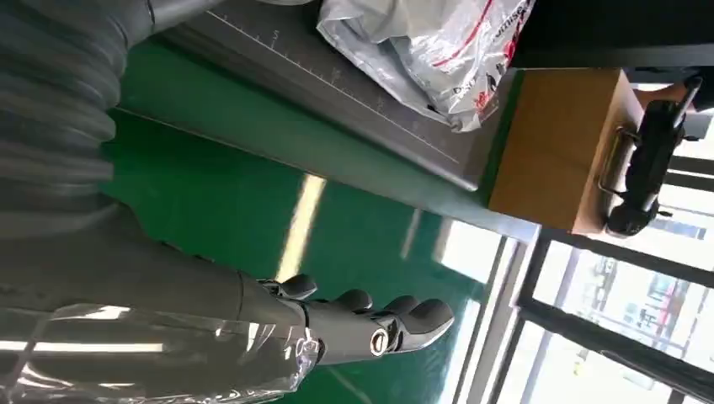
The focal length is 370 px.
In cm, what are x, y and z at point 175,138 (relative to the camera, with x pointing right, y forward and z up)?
(-11.0, 21.9, 4.0)

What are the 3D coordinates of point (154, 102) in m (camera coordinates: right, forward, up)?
(-0.109, 0.194, 0.055)

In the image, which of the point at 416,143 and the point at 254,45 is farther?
the point at 416,143

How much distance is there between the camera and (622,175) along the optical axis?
1.735 ft

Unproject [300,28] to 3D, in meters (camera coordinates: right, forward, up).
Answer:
(-0.035, 0.219, 0.107)

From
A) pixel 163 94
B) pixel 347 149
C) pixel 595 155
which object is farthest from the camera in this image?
pixel 595 155

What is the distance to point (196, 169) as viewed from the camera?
234 mm

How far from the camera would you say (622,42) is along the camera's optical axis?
1.040ft

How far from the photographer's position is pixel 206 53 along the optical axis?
0.625 feet

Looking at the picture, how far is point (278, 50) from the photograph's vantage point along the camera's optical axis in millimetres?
213

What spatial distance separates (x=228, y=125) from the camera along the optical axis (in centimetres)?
22.8

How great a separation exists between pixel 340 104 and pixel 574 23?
0.260m

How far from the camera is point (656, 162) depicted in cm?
45.4

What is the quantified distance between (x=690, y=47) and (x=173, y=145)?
39.1cm

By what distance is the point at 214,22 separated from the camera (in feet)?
0.602

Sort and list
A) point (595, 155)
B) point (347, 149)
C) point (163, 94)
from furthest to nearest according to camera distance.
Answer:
point (595, 155)
point (347, 149)
point (163, 94)

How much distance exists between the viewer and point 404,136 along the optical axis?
1.031 ft

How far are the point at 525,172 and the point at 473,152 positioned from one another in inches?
5.58

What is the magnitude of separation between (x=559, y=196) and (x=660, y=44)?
0.212 meters

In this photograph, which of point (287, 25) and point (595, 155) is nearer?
point (287, 25)

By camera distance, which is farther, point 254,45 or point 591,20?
point 591,20

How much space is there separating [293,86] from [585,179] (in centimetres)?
39.5

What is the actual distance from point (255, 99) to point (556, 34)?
1.009 feet
